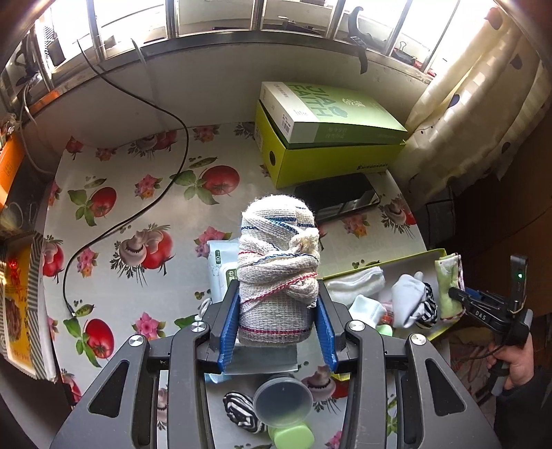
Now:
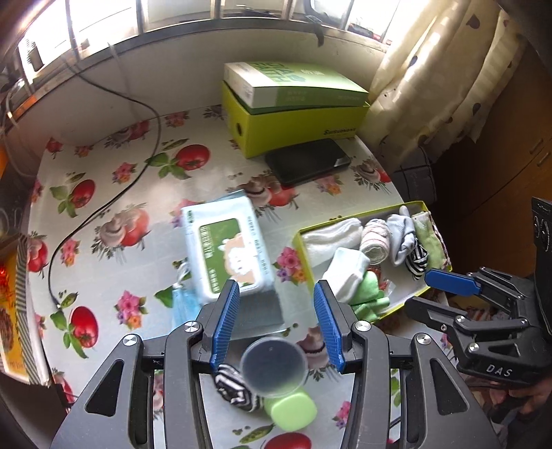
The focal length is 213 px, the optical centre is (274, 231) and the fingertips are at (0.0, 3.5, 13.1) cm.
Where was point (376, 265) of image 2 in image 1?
[390, 315]
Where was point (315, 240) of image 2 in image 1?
[337, 288]
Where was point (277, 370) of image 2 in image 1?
[285, 405]
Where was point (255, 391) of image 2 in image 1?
[262, 419]
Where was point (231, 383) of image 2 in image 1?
[241, 410]
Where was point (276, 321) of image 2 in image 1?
[291, 361]
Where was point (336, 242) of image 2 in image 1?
[356, 290]
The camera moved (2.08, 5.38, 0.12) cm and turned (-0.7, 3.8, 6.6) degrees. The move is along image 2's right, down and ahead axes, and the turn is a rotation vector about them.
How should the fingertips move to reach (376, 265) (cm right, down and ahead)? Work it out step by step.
Match in image 1: (390, 315)
Lens distortion: too large to triangulate
Depth by eye ≈ 27.8 cm
Right of the camera ≈ 14.6 cm
Down from the camera ≈ 4.7 cm
From the fingertips = (right, down, depth) - fingertips = (14.6, 4.7, 27.8) - (0.0, 3.5, 13.1) = (14.6, 1.2, 14.7) cm
Between the fingers? no
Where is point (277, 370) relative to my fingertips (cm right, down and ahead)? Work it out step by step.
Match in image 1: (285, 405)
Lens distortion: too large to triangulate
Depth by eye ≈ 18.9 cm
Right of the camera ≈ 0.3 cm
Down from the camera ≈ 14.5 cm
From the fingertips = (right, down, depth) - fingertips = (0.3, 14.5, 18.9) - (0.0, 3.5, 13.1) = (0.3, 11.0, 5.8) cm
Between the fingers? no
